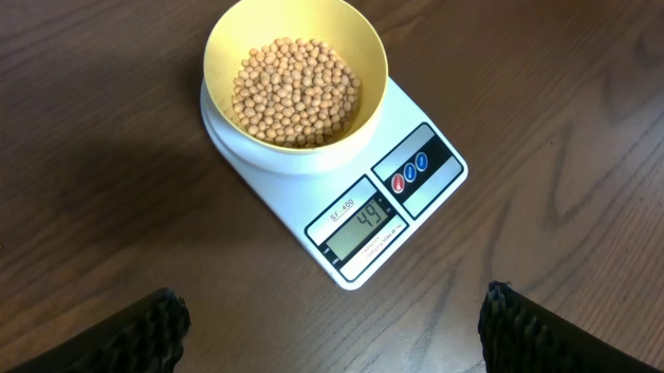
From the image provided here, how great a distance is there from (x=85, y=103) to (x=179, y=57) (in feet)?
0.278

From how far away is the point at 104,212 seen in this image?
0.264 meters

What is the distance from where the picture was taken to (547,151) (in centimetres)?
33.1

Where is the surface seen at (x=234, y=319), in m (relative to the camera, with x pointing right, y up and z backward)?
(-0.073, -0.100, -0.257)

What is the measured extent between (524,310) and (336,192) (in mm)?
195

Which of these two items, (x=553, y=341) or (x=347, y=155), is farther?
(x=347, y=155)

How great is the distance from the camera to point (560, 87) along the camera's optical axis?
353mm

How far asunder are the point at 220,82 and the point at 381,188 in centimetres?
14.3

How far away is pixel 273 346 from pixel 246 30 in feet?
0.760

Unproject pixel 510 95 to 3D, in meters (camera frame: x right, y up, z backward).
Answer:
(0.179, 0.091, -0.342)

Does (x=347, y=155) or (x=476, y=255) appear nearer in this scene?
(x=347, y=155)

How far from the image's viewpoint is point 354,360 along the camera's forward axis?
0.856 feet

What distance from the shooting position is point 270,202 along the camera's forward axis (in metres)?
0.260

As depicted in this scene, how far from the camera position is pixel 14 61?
0.931ft

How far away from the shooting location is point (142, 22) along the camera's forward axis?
0.308 m

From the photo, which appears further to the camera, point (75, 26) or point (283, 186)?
point (75, 26)

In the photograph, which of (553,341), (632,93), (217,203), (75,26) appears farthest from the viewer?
(632,93)

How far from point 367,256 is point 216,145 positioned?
0.478 feet

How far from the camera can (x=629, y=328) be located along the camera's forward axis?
29.9cm

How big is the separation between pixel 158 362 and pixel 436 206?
0.241 meters

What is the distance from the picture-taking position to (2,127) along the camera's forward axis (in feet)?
0.885

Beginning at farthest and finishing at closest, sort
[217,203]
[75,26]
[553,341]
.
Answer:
[75,26] > [217,203] > [553,341]

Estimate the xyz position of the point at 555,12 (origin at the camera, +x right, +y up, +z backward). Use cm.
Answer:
(25.1, 19.6, -37.9)
